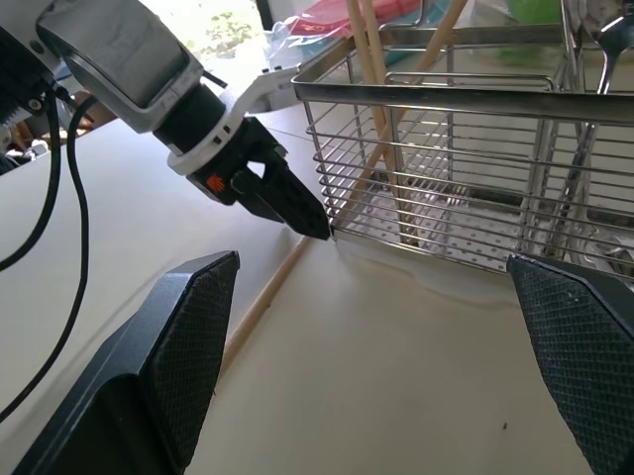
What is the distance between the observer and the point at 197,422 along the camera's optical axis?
74mm

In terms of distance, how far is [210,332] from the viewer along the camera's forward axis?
3.16 inches

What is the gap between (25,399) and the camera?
0.276 meters

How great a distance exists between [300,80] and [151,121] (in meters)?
0.093

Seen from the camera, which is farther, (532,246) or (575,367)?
(532,246)

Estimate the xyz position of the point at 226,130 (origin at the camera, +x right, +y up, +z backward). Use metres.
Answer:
(-0.058, 0.071, -0.260)

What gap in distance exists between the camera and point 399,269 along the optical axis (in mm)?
295

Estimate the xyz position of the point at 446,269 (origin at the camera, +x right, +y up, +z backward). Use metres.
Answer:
(0.095, -0.023, -0.280)

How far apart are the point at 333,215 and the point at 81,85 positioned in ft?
0.632

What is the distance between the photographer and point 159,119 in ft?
0.778

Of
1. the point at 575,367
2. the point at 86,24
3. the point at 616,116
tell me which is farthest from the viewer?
the point at 86,24

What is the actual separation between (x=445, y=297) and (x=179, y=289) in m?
0.225

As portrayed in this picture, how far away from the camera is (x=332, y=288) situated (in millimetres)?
295

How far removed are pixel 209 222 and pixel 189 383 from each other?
13.27 inches

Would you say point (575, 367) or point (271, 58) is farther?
point (271, 58)

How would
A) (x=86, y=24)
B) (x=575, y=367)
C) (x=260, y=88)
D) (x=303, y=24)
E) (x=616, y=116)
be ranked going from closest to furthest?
(x=575, y=367) < (x=616, y=116) < (x=86, y=24) < (x=260, y=88) < (x=303, y=24)

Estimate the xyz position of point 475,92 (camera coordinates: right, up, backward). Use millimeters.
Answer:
(74, 65, -176)

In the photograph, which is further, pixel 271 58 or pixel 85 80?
pixel 271 58

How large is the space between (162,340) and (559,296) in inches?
3.02

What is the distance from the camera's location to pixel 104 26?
21.0 centimetres

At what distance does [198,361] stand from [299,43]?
614mm

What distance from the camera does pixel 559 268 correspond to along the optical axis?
8.2cm

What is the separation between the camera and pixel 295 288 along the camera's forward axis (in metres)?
0.303
